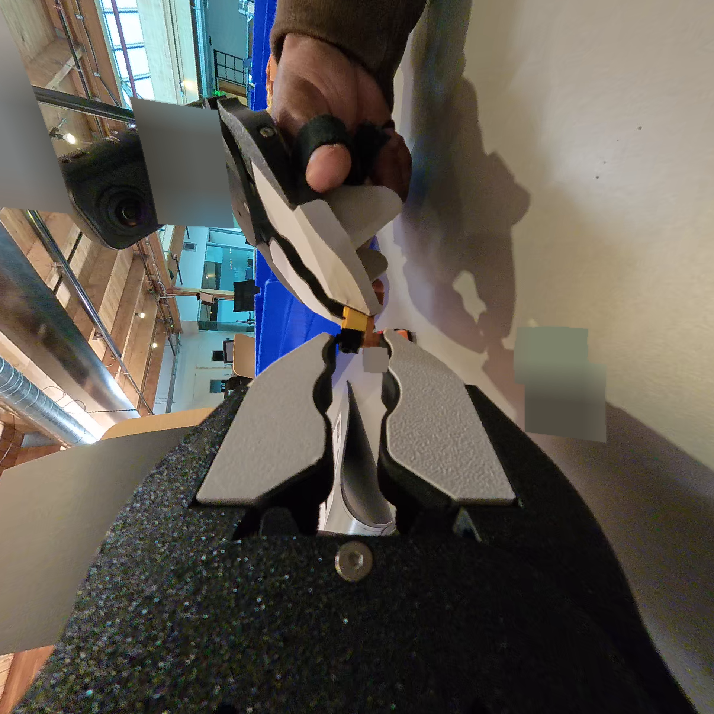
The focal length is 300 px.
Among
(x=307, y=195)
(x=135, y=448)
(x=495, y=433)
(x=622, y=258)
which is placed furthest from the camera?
(x=135, y=448)

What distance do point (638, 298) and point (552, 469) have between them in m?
0.069

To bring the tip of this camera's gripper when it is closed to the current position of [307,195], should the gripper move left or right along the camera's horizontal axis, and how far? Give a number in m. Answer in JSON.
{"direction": "left", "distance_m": 0.020}

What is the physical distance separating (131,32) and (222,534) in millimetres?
7442

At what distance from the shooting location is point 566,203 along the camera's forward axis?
0.118 meters

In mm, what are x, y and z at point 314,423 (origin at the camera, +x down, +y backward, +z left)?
(18, -81, 11)

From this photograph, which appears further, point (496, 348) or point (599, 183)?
point (496, 348)

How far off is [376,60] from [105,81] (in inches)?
258.79

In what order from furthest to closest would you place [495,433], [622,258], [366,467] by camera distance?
[366,467] > [622,258] > [495,433]

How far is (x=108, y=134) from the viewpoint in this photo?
14.376 feet

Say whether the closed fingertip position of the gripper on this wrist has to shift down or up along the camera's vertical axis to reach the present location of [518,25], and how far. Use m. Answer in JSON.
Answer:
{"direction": "up", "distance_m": 0.146}

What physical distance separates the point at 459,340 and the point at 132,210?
19.7cm

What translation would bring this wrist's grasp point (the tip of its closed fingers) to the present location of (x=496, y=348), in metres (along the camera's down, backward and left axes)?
(0.005, -0.006, -0.071)

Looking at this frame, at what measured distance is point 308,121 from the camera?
0.443ft

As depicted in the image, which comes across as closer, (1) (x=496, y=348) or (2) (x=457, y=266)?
(1) (x=496, y=348)

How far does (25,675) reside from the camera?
2.970m

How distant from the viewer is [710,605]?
0.080 metres

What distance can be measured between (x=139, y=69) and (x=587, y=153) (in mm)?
7450

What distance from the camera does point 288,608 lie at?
0.044 m

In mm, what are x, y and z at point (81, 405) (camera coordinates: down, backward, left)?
(592, -3683, 3386)

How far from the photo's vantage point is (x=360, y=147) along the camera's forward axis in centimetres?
15.0

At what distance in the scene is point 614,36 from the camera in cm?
10.3

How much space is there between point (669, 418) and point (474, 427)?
0.203ft

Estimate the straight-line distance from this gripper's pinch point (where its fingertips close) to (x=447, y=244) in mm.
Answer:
94

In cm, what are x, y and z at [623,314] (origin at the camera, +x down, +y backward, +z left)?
(-1.4, -10.0, -8.9)

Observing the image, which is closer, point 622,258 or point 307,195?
point 622,258

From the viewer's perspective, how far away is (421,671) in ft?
0.128
